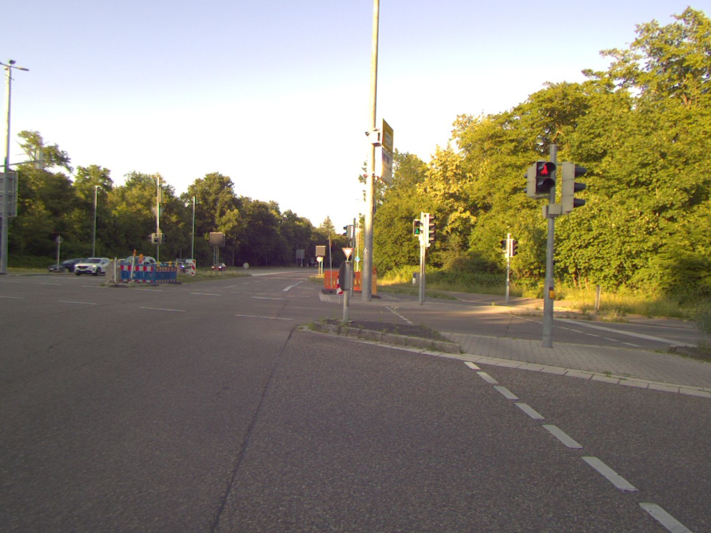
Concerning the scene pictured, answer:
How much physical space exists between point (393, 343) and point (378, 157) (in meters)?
12.3

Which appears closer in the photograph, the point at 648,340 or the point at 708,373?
the point at 708,373

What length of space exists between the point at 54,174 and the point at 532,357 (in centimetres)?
7114

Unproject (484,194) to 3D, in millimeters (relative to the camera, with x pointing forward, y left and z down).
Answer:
(45755, -11660, -6304)

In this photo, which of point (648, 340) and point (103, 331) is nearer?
point (103, 331)

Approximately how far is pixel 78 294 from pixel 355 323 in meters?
10.9

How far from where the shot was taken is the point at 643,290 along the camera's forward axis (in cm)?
2702

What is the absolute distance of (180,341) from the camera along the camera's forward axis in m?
7.61

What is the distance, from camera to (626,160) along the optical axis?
28.8 m

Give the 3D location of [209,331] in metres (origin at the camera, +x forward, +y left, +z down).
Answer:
(8.63, 2.64, 1.12)

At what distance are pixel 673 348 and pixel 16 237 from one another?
58.0 m

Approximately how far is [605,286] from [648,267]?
2235 mm

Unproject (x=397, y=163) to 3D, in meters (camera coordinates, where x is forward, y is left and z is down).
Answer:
(63.78, -5.29, -12.75)

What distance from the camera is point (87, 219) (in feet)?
209

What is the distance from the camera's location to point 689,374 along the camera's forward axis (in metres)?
6.89

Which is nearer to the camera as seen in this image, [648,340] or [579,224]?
[648,340]

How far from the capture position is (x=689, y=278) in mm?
25839

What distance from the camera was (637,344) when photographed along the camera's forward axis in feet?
31.3

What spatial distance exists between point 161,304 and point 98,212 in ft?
199

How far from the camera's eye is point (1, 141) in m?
32.6

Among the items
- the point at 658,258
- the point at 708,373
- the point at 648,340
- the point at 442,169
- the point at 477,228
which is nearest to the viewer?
the point at 708,373

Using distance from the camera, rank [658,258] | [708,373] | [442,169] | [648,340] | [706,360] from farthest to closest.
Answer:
[442,169] > [658,258] > [648,340] > [706,360] > [708,373]

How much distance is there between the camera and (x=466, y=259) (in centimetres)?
3771
